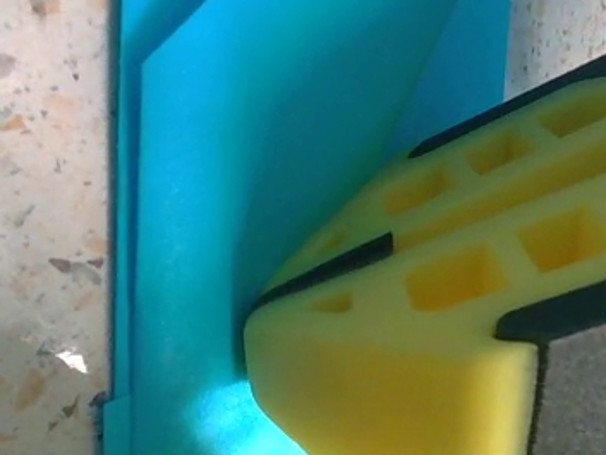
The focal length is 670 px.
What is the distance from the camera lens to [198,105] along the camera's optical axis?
78mm

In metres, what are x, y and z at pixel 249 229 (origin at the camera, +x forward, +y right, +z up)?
(0.088, -0.007, 0.000)

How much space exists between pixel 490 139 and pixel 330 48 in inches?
1.04

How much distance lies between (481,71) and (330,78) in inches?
1.84

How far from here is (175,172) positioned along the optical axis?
0.251ft

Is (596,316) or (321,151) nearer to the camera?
(596,316)

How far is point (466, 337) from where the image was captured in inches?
2.56

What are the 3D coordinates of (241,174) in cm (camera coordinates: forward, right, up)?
(8.5, -0.8, 0.7)

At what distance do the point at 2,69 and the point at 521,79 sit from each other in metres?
0.119

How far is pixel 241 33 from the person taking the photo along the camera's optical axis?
0.268ft

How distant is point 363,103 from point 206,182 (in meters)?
0.034

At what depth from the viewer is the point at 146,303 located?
0.076 m

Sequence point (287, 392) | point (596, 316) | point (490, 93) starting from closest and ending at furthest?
point (596, 316) < point (287, 392) < point (490, 93)

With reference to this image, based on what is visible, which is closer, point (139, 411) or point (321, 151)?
point (139, 411)

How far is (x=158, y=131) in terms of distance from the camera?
74 mm

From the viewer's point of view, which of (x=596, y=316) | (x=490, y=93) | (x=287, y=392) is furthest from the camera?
(x=490, y=93)

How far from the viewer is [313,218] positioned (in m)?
0.099

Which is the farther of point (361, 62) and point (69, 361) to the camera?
point (361, 62)

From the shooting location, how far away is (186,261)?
80 mm

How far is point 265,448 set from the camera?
0.321 feet

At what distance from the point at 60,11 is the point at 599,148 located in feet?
0.210

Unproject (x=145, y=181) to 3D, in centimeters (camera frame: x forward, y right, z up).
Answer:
(7.3, -1.8, 0.5)

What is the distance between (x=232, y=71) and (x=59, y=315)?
35mm
